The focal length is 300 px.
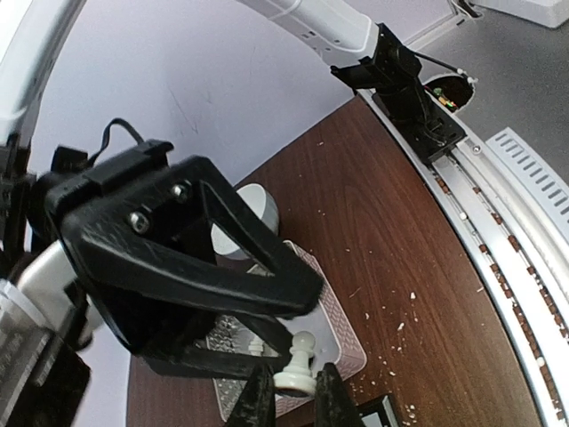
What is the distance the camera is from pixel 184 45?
0.46 meters

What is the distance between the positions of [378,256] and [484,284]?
0.12 metres

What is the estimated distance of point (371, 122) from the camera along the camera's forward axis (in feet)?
1.49

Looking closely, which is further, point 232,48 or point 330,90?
point 330,90

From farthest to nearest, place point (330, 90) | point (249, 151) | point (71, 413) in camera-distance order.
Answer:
1. point (249, 151)
2. point (330, 90)
3. point (71, 413)

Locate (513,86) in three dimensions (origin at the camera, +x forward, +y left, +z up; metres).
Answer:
(0.297, -0.295, 0.181)

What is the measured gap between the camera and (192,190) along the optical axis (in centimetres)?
10.9

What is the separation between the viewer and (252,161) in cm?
67.6

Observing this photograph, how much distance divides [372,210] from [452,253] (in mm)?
121

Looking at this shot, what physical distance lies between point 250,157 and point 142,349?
1.926 ft

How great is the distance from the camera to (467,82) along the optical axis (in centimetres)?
35.0

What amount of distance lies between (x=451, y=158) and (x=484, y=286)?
0.534 feet

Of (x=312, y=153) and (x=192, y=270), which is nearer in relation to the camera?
(x=192, y=270)

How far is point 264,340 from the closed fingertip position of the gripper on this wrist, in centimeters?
4.0

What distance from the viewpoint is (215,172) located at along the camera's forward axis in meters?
0.12

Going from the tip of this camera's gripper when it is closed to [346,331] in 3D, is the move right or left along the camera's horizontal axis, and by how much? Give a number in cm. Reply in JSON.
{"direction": "right", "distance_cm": 5.2}

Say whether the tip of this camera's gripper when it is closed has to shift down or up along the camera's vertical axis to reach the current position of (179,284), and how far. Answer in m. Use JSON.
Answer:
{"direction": "up", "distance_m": 0.035}

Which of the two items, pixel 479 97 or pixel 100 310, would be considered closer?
pixel 100 310

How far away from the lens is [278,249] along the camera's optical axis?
9.8 centimetres

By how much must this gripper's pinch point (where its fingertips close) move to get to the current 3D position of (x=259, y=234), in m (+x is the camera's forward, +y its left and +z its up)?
(0.009, 0.013, 0.049)

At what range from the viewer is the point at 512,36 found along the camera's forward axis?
32.8 cm

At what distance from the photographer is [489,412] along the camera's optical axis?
0.17m

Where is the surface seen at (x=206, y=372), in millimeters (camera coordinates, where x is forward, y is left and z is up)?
(115, 37, -65)

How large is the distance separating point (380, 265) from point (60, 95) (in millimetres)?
691

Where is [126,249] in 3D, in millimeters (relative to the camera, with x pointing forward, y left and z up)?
(79, 49, -8)

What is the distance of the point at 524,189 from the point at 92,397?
2.709 feet

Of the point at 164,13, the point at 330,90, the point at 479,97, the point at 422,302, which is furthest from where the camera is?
the point at 330,90
